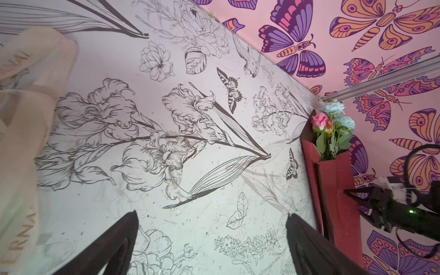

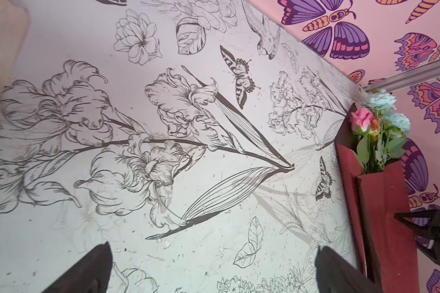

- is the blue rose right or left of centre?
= right
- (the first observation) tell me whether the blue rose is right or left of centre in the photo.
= right
